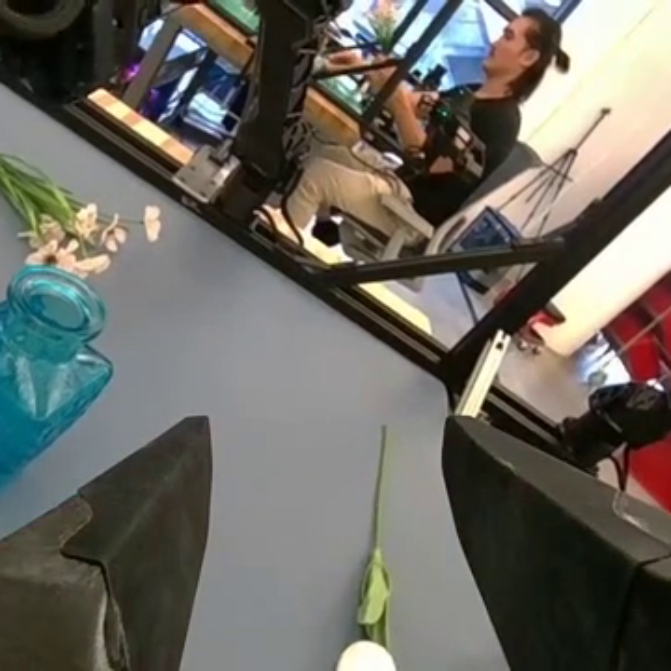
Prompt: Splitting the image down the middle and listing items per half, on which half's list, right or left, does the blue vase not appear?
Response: right

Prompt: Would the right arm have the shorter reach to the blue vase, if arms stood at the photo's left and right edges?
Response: no

